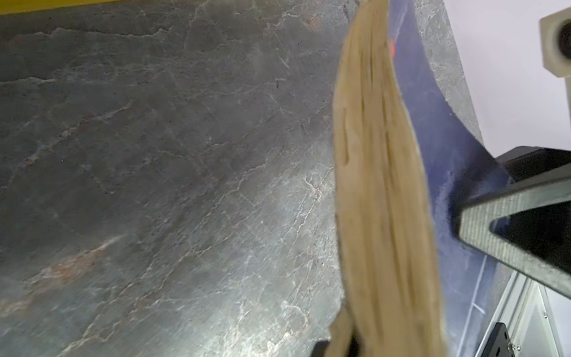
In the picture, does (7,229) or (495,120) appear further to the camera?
(495,120)

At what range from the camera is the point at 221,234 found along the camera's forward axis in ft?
0.741

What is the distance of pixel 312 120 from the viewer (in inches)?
11.15

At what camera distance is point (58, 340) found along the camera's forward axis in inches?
6.99

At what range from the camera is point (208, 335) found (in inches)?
8.40

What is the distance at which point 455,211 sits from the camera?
0.140m

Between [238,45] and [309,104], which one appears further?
[309,104]

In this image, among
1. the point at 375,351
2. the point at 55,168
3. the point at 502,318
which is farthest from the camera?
the point at 502,318

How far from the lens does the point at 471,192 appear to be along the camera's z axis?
145 millimetres

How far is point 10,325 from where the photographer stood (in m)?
0.170

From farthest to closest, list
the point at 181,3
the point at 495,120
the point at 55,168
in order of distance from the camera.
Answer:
1. the point at 495,120
2. the point at 181,3
3. the point at 55,168

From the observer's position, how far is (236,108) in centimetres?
24.5

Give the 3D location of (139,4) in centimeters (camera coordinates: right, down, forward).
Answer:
(-8.4, -9.7, 21.7)

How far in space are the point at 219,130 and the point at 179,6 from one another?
0.256 feet

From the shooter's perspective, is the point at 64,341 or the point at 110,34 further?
the point at 110,34

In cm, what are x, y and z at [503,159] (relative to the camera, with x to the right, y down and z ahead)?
(12.5, -1.0, 17.1)

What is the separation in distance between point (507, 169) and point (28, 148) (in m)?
0.236

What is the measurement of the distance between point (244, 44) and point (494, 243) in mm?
208

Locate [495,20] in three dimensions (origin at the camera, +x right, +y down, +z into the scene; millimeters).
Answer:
(319, -226, 449)

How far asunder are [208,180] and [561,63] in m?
0.214

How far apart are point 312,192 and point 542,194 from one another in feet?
0.557

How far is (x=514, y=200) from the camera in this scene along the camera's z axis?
132mm

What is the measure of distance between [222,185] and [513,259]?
0.570 feet
